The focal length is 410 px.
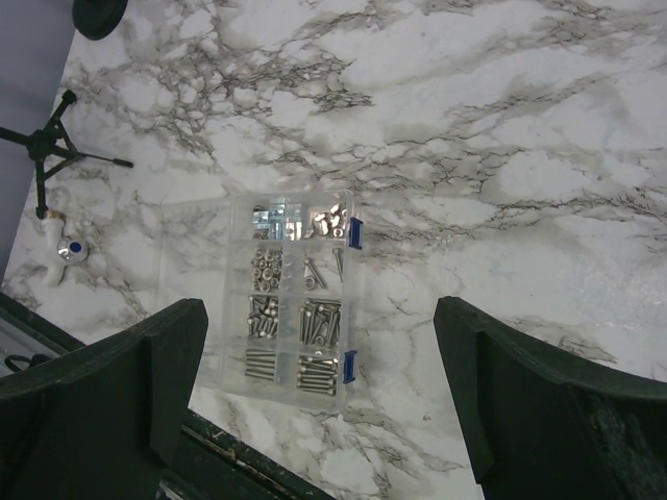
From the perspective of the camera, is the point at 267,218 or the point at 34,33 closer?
the point at 267,218

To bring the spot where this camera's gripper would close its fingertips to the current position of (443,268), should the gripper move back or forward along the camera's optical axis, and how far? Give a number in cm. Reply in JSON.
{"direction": "forward", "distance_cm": 21.7}

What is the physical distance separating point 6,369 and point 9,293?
0.384ft

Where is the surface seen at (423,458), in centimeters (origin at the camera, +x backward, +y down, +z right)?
(-35.4, 18.0, 7.6)

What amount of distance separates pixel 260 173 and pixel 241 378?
22.6 cm

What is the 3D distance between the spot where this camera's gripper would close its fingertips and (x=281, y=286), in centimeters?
28.2

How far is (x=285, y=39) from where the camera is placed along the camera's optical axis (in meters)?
0.470

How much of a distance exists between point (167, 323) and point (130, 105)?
56.2cm

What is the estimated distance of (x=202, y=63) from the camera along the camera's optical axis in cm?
52.0

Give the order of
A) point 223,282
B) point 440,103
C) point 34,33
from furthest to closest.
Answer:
point 34,33 → point 223,282 → point 440,103

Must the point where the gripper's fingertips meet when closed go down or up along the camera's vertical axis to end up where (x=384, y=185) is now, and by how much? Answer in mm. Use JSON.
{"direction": "up", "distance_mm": 84}

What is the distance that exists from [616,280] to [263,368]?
1.076 feet

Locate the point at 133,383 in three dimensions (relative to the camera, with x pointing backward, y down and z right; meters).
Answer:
(-0.096, 0.031, -0.048)

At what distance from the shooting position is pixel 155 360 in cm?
10.7

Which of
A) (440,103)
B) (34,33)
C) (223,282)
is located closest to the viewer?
(440,103)

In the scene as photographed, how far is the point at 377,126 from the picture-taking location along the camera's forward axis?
0.408 metres

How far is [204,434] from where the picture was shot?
1.505 ft

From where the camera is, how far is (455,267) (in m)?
0.361

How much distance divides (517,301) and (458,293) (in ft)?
0.159

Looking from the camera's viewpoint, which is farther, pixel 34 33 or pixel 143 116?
pixel 34 33

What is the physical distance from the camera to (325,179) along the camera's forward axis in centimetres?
42.6

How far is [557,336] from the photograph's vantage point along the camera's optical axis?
32.2 centimetres

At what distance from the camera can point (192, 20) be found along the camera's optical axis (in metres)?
0.538

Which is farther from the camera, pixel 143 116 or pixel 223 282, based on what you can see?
pixel 143 116

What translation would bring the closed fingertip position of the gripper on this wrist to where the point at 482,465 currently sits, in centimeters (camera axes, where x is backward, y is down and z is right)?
(4.5, 3.5, 4.4)

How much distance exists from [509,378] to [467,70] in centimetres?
36.0

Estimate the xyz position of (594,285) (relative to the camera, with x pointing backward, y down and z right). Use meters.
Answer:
(-0.316, 0.026, 0.201)
